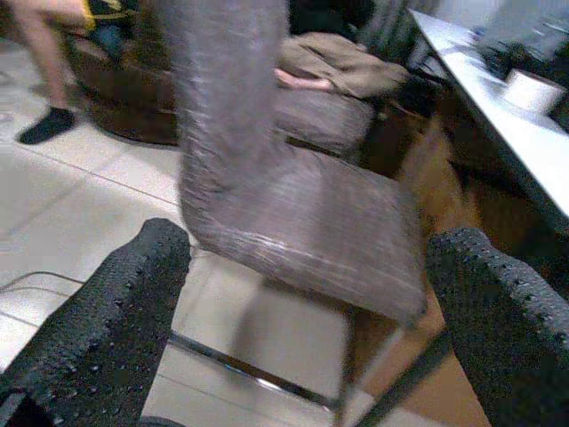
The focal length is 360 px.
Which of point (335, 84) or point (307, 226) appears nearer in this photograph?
point (307, 226)

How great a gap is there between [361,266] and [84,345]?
608mm

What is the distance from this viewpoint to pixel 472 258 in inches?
3.20

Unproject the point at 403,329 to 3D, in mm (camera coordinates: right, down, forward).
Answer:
(213, 217, 646)

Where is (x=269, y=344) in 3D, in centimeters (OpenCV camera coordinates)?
(-4.1, 36.1, 95.6)

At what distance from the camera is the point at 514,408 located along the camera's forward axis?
0.068m

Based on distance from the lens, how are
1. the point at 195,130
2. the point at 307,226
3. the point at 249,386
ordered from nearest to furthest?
the point at 195,130, the point at 307,226, the point at 249,386

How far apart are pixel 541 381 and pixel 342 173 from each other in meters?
0.820

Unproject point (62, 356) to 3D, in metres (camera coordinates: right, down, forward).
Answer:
(-0.034, 0.022, 0.054)

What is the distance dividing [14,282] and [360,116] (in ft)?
3.580

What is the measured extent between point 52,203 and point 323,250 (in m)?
0.908

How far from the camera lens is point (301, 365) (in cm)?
93.6

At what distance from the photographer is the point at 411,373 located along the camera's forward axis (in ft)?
1.847

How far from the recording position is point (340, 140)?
1.070 metres

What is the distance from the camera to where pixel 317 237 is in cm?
67.0

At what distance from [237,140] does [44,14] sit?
3.264 feet

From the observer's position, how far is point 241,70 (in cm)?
64.6

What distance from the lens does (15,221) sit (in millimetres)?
1021

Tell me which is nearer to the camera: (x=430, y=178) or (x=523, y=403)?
(x=523, y=403)

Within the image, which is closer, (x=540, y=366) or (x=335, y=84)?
(x=540, y=366)

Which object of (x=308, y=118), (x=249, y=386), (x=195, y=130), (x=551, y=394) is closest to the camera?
(x=551, y=394)

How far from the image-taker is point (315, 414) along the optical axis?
849 mm

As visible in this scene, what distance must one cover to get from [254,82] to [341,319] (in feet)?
2.351
